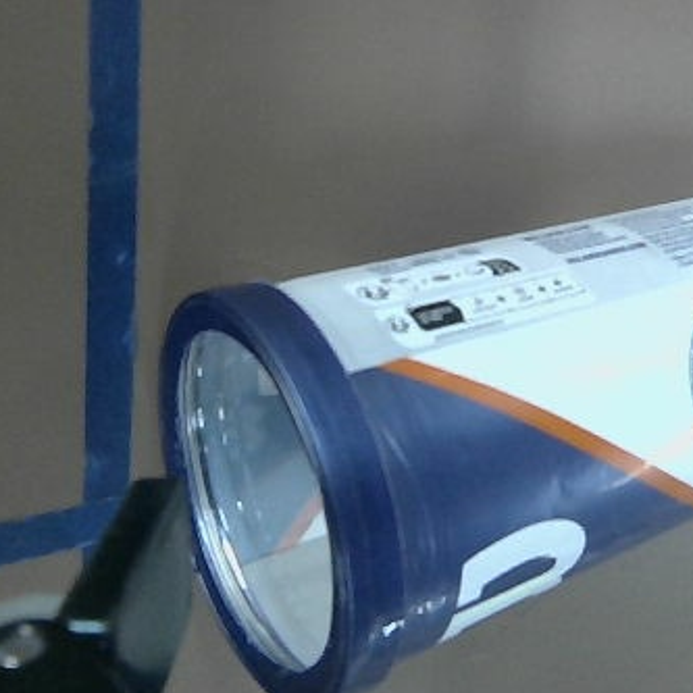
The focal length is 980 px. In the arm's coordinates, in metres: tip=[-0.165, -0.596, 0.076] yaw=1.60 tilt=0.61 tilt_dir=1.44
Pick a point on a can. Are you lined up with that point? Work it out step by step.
Can: pixel (417, 440)
Spot straight below the gripper: (478, 497)
Gap right in the picture ≈ -0.010 m
Gap up in the picture ≈ 0.012 m
Picture right, in the arm's axes = (cos(yaw), sin(yaw)) = (cos(1.60), sin(1.60)) = (-0.029, 1.000)
Picture up, in the arm's axes = (-sin(yaw), cos(yaw)) = (-1.000, -0.029)
Move = gap right · picture right + gap up · picture up = -0.010 · (-0.029, 1.000) + 0.012 · (-1.000, -0.029) = (-0.012, -0.010) m
Goal = tip + move = (-0.165, -0.596) + (-0.012, -0.010) = (-0.177, -0.606) m
Length of the move = √((-0.012)² + (-0.010)²) = 0.016 m
Lined up (within 0.02 m)? 0.016 < 0.02, so yes
